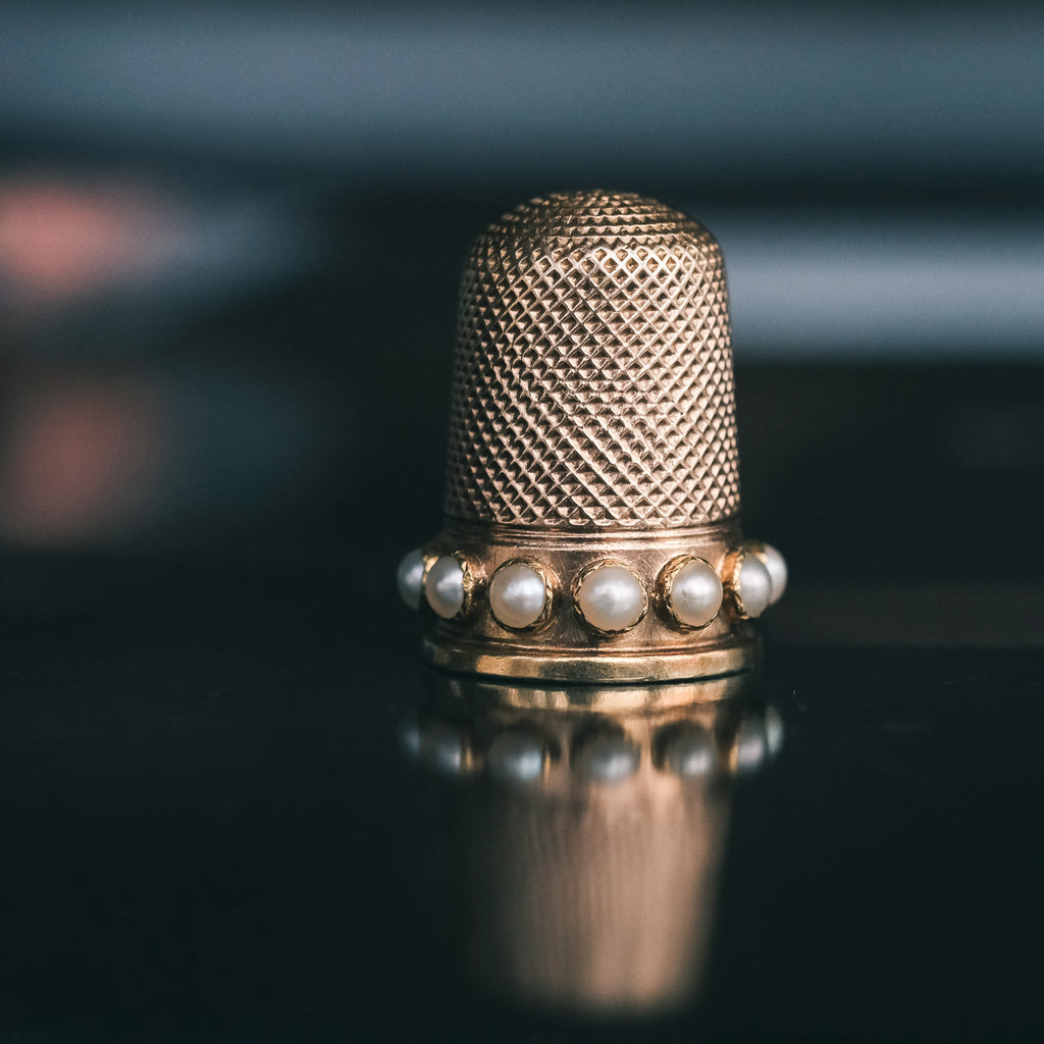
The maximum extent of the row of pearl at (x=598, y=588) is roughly 2 cm.
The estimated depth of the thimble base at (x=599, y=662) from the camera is 12 cm.
